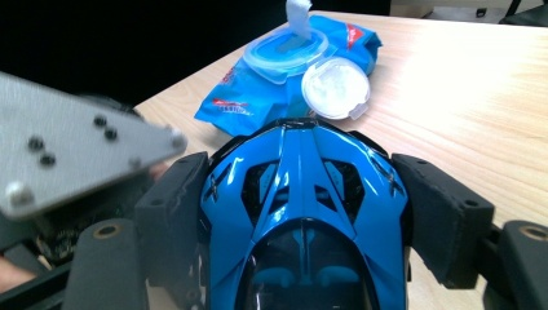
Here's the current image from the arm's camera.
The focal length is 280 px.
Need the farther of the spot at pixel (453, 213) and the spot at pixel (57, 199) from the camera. the spot at pixel (57, 199)
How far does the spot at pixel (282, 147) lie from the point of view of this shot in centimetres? 7.8 cm
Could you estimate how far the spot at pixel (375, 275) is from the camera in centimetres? 6.8 cm
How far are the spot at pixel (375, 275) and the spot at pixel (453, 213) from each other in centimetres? 2.4 cm
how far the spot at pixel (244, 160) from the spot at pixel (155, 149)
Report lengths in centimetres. 5.1 cm
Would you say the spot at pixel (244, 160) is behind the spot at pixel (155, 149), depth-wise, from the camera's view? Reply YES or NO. NO
